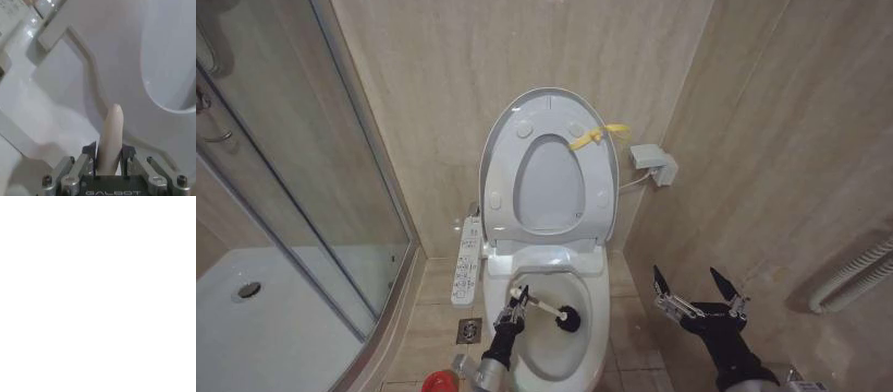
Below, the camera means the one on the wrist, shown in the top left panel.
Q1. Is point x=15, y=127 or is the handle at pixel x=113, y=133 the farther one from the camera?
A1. point x=15, y=127

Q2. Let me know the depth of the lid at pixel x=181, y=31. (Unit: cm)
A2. 40.1 cm

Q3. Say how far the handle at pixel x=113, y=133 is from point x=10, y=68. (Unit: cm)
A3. 19.4 cm

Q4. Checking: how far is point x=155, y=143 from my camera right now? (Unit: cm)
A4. 39.2 cm

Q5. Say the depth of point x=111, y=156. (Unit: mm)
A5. 175 mm

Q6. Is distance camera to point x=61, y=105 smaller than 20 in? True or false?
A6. true

